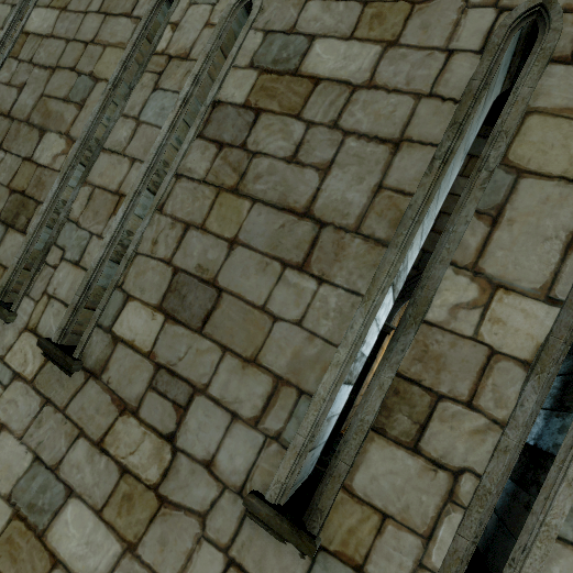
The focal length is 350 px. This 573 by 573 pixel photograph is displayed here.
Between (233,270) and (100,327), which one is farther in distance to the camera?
(100,327)

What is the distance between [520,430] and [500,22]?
99.4 inches

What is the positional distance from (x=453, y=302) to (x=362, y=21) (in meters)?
2.26

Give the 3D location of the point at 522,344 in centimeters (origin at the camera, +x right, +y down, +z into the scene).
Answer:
(126, 32, 193)

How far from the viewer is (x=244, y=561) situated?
1.96 meters

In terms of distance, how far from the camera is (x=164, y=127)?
3.17 metres

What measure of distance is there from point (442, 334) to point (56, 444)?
2855mm

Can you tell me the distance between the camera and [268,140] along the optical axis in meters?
2.81

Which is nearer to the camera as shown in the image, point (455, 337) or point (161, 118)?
point (455, 337)

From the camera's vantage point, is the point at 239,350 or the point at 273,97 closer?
the point at 239,350

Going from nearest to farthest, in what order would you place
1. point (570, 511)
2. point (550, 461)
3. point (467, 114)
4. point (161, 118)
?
point (570, 511) → point (550, 461) → point (467, 114) → point (161, 118)

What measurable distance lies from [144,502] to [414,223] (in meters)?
2.54

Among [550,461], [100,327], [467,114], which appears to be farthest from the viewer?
[100,327]

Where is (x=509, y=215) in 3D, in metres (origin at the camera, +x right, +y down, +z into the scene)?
(1.28, -0.40, 2.13)

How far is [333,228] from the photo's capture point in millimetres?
2440

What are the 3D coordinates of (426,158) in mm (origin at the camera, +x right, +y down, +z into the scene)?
(892, -810, 2379)

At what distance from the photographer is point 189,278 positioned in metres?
2.68

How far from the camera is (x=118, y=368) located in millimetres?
2660

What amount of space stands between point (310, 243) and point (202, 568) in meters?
2.16

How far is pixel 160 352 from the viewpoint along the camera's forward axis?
2576 millimetres

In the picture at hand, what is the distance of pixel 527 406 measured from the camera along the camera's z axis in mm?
1825

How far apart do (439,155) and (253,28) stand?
2.03 metres

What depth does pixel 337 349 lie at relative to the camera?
2203mm
